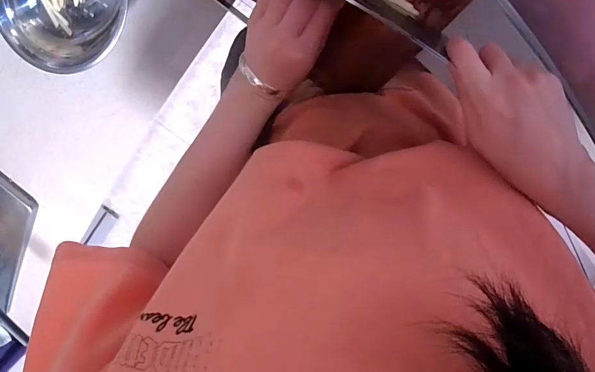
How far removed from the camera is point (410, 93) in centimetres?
35.9

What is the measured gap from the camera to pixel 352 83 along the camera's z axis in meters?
0.358

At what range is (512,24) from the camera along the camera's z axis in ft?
1.138

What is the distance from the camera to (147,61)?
1.303 ft

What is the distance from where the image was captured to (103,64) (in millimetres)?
402

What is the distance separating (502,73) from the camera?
22.1 centimetres

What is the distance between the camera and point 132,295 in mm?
269

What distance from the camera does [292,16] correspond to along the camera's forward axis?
0.883 feet
